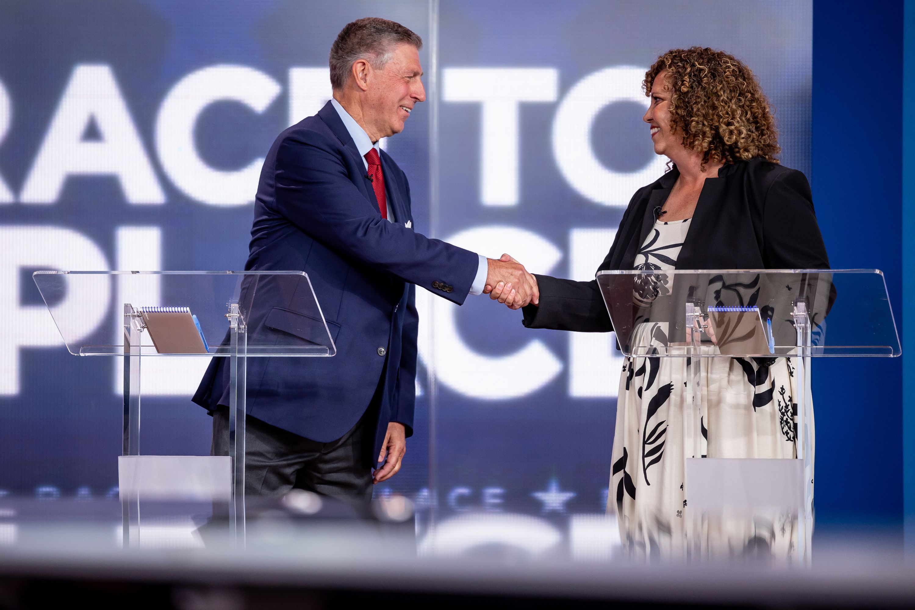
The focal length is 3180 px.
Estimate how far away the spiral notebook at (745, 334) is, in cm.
752.5
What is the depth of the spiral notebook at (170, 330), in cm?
757.8
